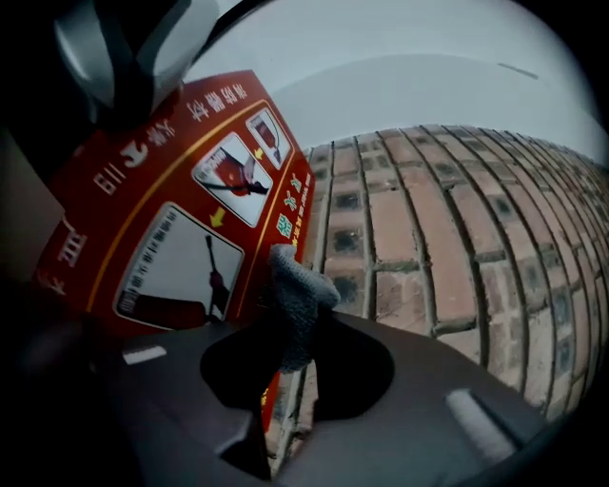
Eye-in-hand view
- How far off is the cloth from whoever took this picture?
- 8.6 centimetres.
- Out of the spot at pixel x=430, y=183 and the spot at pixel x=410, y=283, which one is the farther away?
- The spot at pixel x=430, y=183.
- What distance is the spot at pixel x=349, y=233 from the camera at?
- 18.2 centimetres.
